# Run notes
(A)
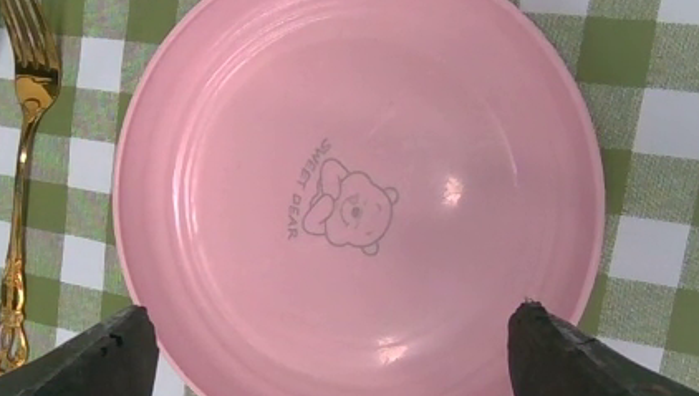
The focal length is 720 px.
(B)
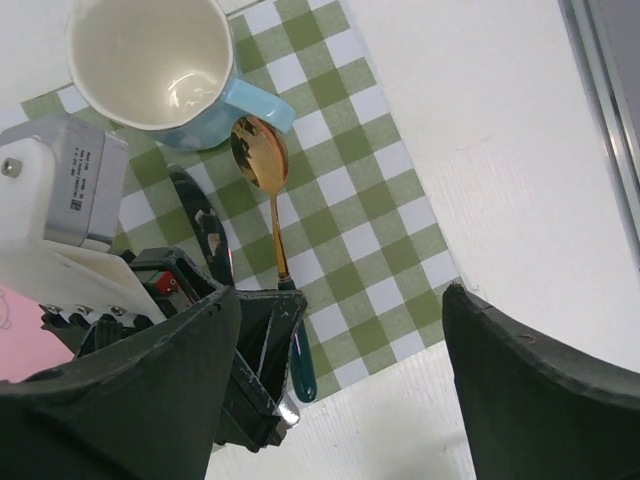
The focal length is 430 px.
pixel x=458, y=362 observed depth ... 5 inches.
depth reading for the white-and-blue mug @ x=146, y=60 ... 12 inches.
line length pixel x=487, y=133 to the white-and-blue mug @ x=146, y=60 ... 10 inches.
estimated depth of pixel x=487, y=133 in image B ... 14 inches.
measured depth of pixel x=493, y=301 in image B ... 14 inches.
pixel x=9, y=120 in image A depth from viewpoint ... 14 inches.
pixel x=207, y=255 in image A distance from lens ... 13 inches.
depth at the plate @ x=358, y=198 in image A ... 12 inches.
